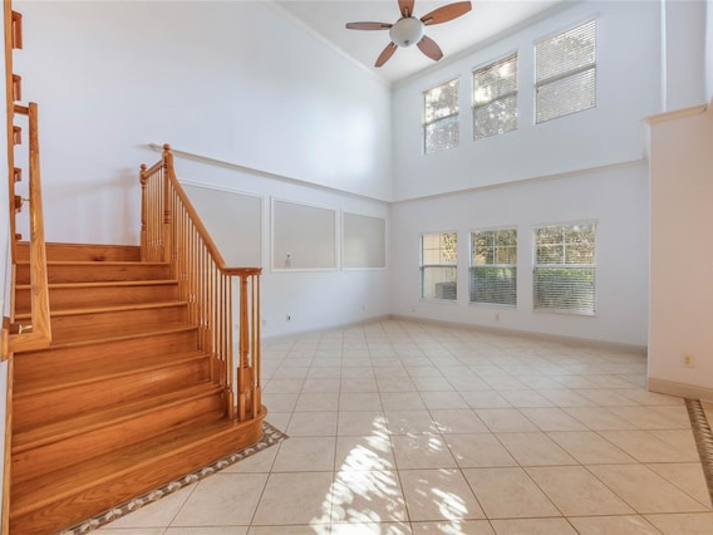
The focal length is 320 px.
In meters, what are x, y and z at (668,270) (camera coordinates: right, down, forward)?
(2.98, 0.03, 3.02)

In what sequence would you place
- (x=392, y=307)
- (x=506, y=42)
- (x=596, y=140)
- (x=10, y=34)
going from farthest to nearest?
(x=392, y=307) > (x=506, y=42) > (x=596, y=140) > (x=10, y=34)

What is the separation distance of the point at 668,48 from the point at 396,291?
18.0 feet

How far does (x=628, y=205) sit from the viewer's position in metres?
4.54

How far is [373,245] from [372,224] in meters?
0.47

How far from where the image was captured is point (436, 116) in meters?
6.80

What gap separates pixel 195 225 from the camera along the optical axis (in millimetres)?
2554

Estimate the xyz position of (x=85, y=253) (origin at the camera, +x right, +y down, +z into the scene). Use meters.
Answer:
(-2.68, -0.14, 3.16)

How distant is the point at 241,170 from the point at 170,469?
3991mm

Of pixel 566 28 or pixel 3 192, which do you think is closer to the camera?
pixel 3 192

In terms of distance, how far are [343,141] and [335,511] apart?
600 cm

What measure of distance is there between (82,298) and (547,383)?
14.5ft

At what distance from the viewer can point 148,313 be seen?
2583mm

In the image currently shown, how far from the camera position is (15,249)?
2.24 meters

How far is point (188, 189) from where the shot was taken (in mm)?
4223

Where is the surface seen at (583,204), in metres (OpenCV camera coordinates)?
(3.53, -0.99, 4.93)

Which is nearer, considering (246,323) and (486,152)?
(246,323)

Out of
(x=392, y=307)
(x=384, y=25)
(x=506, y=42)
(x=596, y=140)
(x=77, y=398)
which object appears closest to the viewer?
(x=77, y=398)

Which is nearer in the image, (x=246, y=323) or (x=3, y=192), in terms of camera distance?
(x=3, y=192)

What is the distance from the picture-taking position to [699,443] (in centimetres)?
224

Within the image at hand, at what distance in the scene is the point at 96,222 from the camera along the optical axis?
11.4 feet

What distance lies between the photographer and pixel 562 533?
1.53 meters

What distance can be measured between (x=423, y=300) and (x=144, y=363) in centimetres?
544
